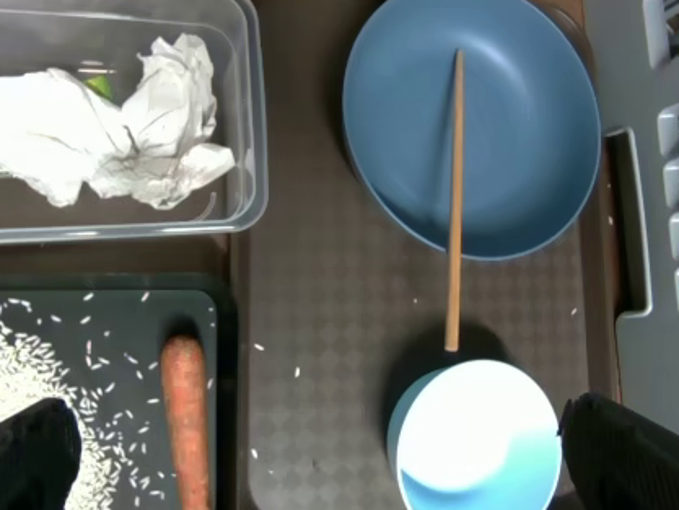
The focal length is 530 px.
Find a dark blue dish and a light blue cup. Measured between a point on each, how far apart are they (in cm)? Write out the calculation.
Dark blue dish: at (531, 108), depth ~ 42.6 cm
Light blue cup: at (473, 424), depth ~ 39.1 cm
Difference in the image plane ~ 25.0 cm
Depth difference = 42.6 - 39.1 = 3.5 cm
Distance = sqrt(difference in the image plane**2 + depth difference**2) = sqrt(25.0**2 + 3.5**2) = 25.2 cm
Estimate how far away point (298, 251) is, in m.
0.376
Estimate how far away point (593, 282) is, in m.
0.434
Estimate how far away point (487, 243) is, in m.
0.385
